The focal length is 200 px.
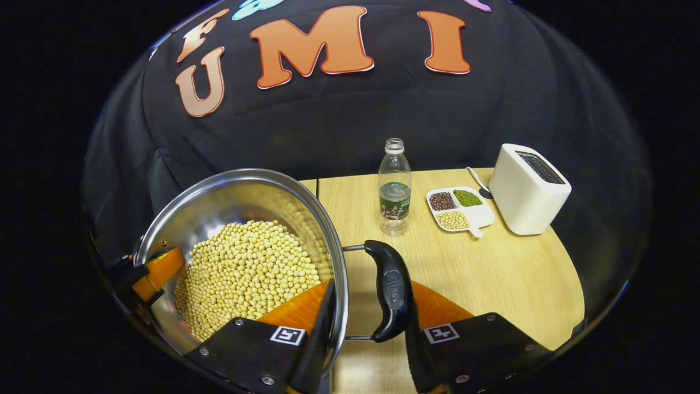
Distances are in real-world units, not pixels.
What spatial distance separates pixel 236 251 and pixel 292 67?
1.897 ft

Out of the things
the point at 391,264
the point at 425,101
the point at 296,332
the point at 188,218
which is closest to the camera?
the point at 296,332

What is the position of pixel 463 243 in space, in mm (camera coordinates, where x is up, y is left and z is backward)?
(-102, -230, -341)

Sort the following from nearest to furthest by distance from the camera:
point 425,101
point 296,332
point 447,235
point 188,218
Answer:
point 296,332, point 188,218, point 447,235, point 425,101

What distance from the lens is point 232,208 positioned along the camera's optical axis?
21.0cm

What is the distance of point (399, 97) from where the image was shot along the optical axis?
0.52 metres

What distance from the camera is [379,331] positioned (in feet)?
0.28

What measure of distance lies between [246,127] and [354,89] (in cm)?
37.2

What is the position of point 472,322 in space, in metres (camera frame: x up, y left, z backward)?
(-0.059, -0.052, -0.054)

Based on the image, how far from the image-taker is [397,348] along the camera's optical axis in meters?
0.20

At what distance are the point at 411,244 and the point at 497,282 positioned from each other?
199 millimetres

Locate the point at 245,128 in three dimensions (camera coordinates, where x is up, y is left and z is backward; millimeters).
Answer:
(268, 352, -563)

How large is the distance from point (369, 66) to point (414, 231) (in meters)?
0.52

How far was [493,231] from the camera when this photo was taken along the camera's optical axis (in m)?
0.34

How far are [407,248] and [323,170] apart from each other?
44.8 cm

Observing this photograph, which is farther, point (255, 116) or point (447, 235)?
point (255, 116)

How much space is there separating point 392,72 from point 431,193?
0.42m

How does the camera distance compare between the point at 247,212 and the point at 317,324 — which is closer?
the point at 317,324

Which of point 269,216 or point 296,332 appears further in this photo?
point 269,216

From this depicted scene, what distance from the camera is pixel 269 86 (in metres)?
0.48

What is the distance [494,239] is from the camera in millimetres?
326

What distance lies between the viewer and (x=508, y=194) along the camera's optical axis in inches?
13.42

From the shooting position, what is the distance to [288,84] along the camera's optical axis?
49.0cm
